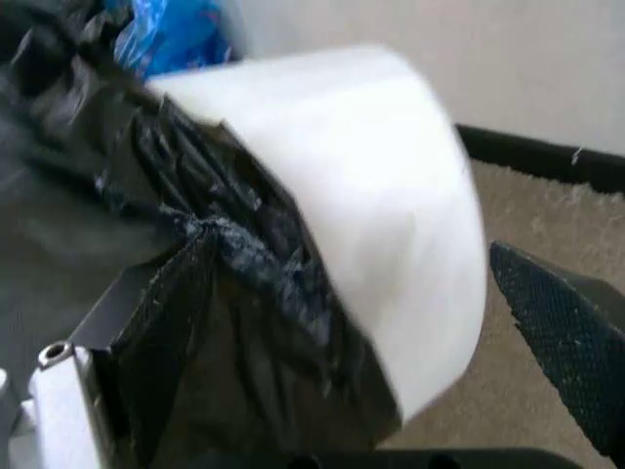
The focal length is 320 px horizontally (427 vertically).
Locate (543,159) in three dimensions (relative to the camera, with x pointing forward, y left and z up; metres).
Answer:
(0.456, -0.346, 0.083)

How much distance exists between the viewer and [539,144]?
45.0cm

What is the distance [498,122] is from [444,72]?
99 millimetres

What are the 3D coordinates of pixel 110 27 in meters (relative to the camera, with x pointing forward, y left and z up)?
(0.766, 0.479, 0.379)

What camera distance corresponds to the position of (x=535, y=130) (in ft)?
1.45

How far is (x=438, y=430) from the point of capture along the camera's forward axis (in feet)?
1.35

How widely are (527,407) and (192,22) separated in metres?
0.79

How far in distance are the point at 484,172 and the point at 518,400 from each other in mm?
272

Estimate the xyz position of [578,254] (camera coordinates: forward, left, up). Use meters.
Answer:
(0.415, -0.363, -0.019)

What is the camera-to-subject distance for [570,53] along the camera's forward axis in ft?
1.16

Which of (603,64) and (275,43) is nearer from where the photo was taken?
(603,64)

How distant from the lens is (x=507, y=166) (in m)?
0.50

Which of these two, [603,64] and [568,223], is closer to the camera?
[603,64]

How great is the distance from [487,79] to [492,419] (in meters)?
0.34

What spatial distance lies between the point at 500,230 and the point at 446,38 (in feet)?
0.74

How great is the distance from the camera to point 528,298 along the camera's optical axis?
96 mm

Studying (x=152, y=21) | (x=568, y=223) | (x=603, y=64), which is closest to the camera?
(x=603, y=64)

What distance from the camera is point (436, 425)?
41.6 centimetres

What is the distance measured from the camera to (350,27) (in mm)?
542

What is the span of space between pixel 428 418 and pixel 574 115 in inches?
13.73

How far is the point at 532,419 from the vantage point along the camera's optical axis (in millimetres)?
371

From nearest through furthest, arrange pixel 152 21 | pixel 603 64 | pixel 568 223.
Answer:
pixel 603 64 < pixel 568 223 < pixel 152 21

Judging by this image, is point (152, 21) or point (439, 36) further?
point (152, 21)
